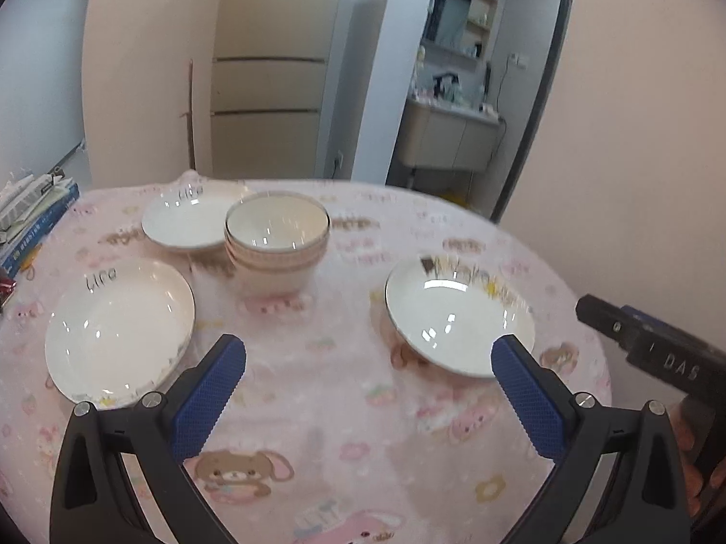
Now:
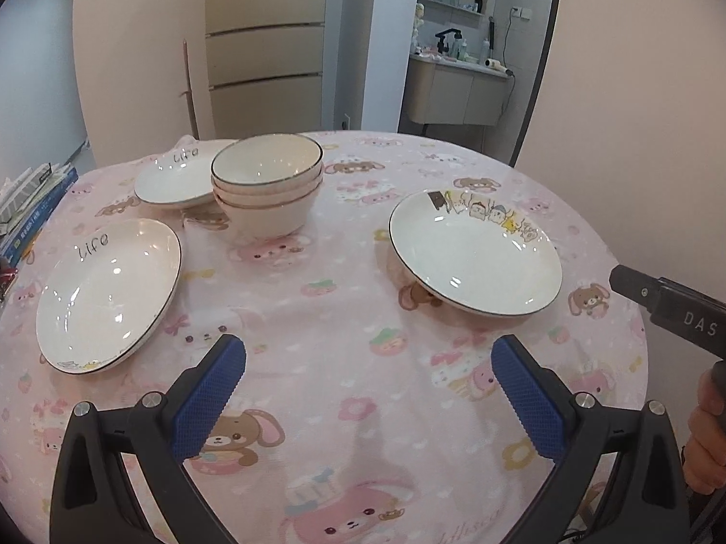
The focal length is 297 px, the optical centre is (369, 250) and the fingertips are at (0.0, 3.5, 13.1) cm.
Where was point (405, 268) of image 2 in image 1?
[396, 329]
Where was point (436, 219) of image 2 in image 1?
[426, 283]
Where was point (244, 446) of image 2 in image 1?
[258, 481]
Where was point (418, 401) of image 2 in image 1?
[405, 446]
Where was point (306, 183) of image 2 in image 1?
[314, 252]
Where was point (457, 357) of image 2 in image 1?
[439, 410]
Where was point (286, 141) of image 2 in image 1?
[296, 205]
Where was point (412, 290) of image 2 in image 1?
[402, 350]
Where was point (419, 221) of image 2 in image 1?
[411, 286]
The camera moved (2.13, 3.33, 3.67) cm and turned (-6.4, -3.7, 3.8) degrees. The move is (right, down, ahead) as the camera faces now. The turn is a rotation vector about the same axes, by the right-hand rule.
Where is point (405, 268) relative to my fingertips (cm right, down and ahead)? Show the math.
Same point in image 1: (396, 329)
Lens distortion: too large to triangulate
Estimated depth ~ 26.1 cm
Right of the camera = (x - centre x) * depth / focal length = (405 - 369) * 26.1 / 297 = 3.2 cm
Down from the camera = (y - centre y) * depth / focal length = (268 - 250) * 26.1 / 297 = 1.6 cm
Offset = (right, down, depth) - fingertips = (3.2, 1.6, 26.1) - (0.0, 3.5, 13.1) = (3.2, -1.9, 13.0) cm
Would closing now pinch that exact spot? no
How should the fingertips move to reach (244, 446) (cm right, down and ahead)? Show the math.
Same point in image 1: (258, 481)
Lens distortion: large, but it has little effect on this depth
Without the rotation = (258, 481) rotated by (6.4, 3.7, -3.8) degrees = (300, 434)
Disparity in x = 300 - 244 = 56 px
Pixels from centre = 300 - 369 = -69 px
Depth = (focal length * move right - pixels from centre * move ahead) / disparity = (297 * 2.13 - (-69) * 3.67) / 56 = (632.61 - (-253.23)) / 56 = 885.84 / 56 = 15.8 cm
Right of the camera ~ -8.7 cm
Down from the camera ~ 13.5 cm
Offset = (right, down, depth) - fingertips = (-8.7, 13.5, 15.8) - (0.0, 3.5, 13.1) = (-8.7, 10.0, 2.7) cm
Would closing now pinch that exact spot? no
